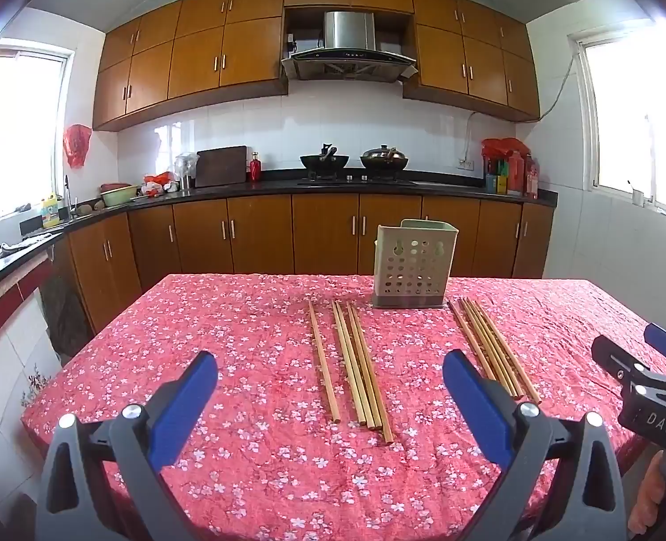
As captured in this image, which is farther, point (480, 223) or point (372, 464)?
point (480, 223)

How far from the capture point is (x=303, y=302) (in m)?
0.485

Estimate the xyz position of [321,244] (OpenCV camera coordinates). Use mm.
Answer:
(-70, -153, 1593)

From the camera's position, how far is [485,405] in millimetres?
71

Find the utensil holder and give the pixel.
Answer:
(415, 264)

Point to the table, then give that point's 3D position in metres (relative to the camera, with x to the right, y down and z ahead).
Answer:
(244,455), at (-0.080, 0.166, 0.196)

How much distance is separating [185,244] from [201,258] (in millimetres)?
136

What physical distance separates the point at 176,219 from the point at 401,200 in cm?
137.4

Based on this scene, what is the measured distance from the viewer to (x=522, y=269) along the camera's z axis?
5.623ft

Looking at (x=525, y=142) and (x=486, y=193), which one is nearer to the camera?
(x=486, y=193)

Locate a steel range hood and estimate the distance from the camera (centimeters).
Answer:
(348,46), 137.7 centimeters

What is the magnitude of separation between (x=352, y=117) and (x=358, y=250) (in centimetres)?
106.6

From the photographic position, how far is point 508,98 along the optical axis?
1446mm

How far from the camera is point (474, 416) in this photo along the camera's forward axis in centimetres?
7.6

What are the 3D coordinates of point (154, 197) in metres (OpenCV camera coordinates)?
(-1.294, -0.542, 1.626)

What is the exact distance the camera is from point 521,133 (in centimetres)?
179.7

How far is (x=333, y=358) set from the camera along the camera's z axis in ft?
1.114

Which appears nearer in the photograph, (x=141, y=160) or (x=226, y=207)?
(x=226, y=207)

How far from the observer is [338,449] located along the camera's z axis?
209 millimetres

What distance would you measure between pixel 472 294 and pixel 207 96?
79.54 inches
